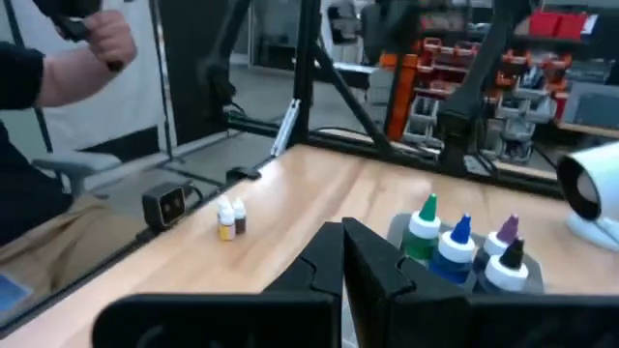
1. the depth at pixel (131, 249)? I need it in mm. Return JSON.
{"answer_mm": 364}
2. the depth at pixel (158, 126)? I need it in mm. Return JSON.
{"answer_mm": 2562}
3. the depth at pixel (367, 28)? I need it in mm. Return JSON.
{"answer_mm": 381}
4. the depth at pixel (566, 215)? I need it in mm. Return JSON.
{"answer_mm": 560}
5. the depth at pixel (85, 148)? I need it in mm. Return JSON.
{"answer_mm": 2045}
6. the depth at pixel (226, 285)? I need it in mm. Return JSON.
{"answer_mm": 327}
